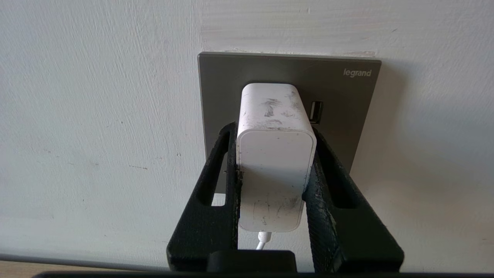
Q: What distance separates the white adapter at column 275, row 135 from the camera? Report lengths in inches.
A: About 3.6in.
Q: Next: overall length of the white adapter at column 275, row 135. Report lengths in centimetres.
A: About 7.1cm.
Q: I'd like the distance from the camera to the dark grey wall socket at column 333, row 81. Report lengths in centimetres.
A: About 12.8cm.
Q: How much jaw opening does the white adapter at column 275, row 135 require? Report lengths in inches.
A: About 1.1in.
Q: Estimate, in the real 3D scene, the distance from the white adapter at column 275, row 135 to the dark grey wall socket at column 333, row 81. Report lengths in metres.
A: About 0.058m.
